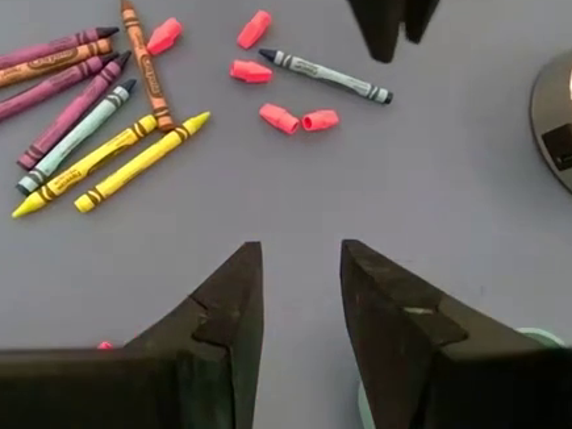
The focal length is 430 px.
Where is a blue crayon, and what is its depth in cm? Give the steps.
Pixel: (112, 101)
Endpoints: (22, 191), (135, 79)
Size in pixels = √((135 − 22)² + (191 − 79)²) = 159 px
True size ≈ 8.8 cm
Depth = focal length × true size ÷ size in pixels = 430 × 8.8 ÷ 159 = 23.8 cm
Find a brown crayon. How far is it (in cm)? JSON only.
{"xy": [126, 7], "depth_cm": 26.3}
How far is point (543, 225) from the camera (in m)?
0.29
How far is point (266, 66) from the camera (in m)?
0.28
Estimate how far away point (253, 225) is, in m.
0.25
